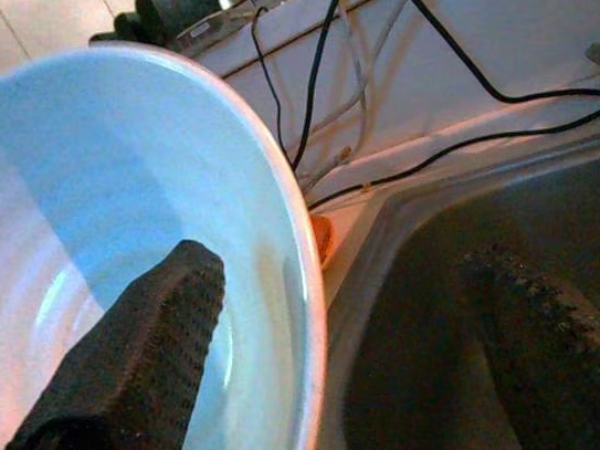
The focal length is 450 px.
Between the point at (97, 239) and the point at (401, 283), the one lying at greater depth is the point at (401, 283).
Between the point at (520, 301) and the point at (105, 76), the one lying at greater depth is the point at (105, 76).
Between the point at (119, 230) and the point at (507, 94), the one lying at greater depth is the point at (507, 94).
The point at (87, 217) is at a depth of 0.15 m.
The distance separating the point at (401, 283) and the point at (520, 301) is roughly 0.30 m.
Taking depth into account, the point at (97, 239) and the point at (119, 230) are 0.01 m apart.
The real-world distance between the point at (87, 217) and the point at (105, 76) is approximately 0.05 m.
